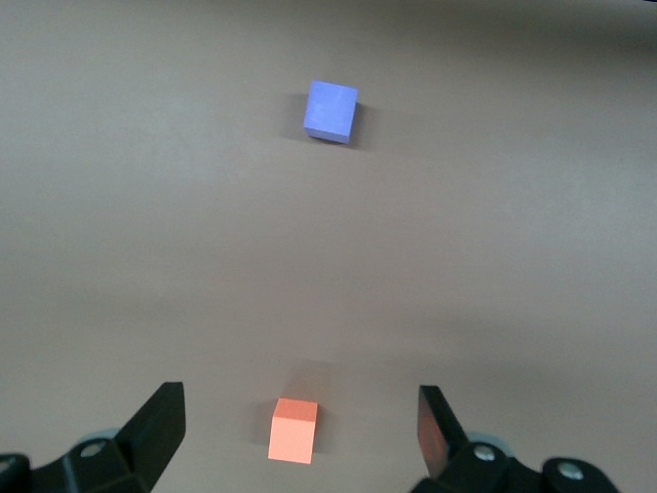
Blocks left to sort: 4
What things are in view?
Two blocks and black gripper fingers
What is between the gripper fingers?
The orange block is between the two black gripper fingers.
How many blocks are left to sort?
There are 4 blocks left to sort.
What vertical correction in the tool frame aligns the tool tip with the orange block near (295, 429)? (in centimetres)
23.8 centimeters down
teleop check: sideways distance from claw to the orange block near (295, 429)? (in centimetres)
3.6 centimeters to the left
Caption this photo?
Robot gripper above colored blocks
